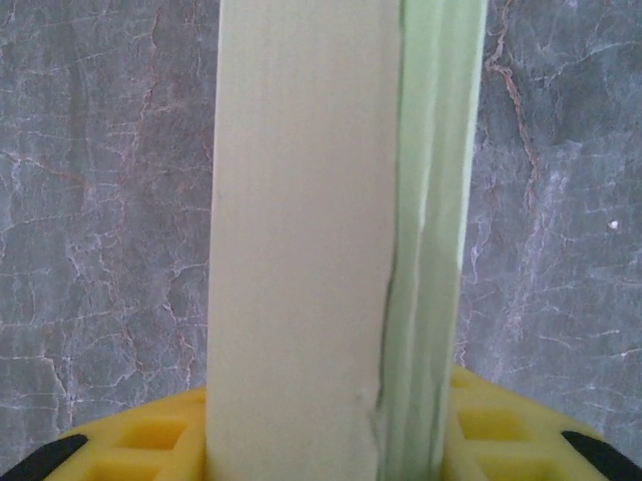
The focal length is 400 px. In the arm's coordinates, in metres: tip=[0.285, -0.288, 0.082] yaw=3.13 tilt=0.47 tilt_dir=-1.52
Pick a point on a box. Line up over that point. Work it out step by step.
Box: pixel (301, 251)
Going straight down, the gripper lands at: (321, 387)
Gap right in the picture ≈ -0.001 m
Gap up in the picture ≈ 0.033 m
Picture right, in the arm's axes = (cos(yaw), sin(yaw)) = (cos(3.13), sin(3.13)) = (-1.000, 0.012)
Picture up, in the arm's axes = (-sin(yaw), cos(yaw)) = (-0.012, -1.000)
Move = gap right · picture right + gap up · picture up = -0.001 · (-1.000, 0.012) + 0.033 · (-0.012, -1.000) = (0.001, -0.033) m
Goal = tip + move = (0.285, -0.288) + (0.001, -0.033) = (0.286, -0.321) m
Distance to move = √(0.001² + (-0.033)²) = 0.033 m
Already lined up (within 0.02 m)? 0.033 ≥ 0.02, so no
